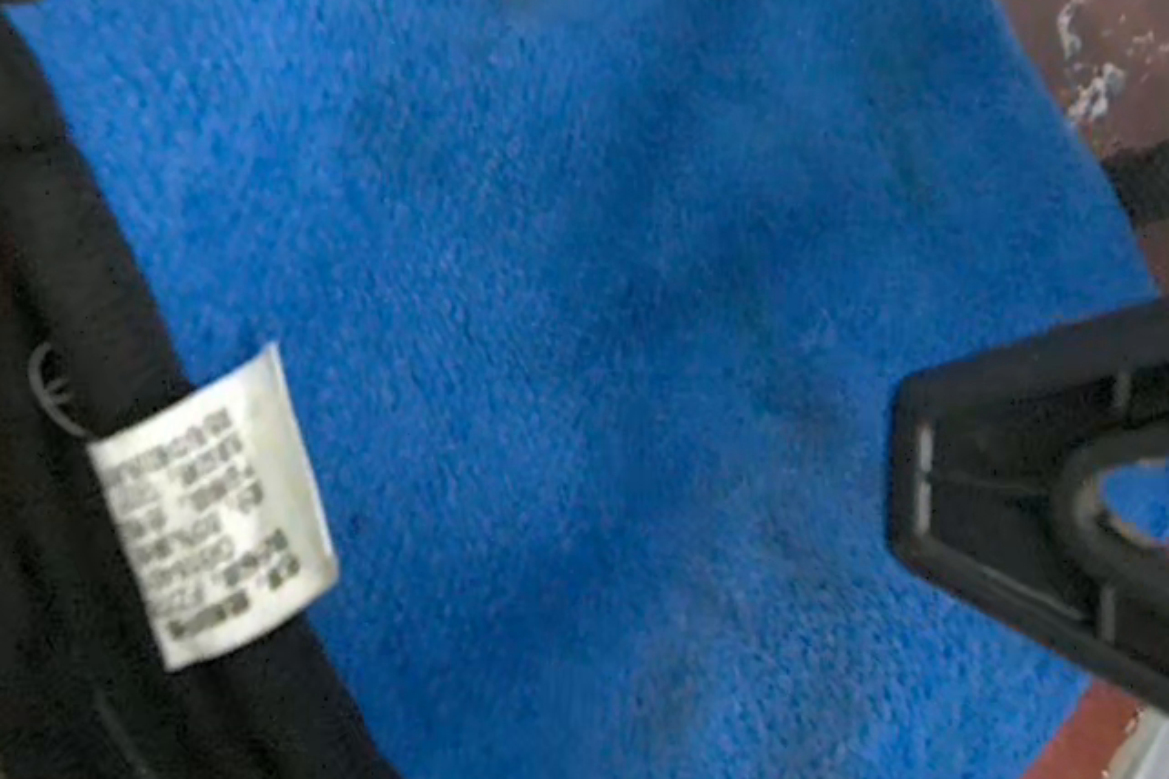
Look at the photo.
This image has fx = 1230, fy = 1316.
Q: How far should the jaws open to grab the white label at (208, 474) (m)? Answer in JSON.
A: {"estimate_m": 0.02}
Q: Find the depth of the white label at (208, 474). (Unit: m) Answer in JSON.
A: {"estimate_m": 0.11}
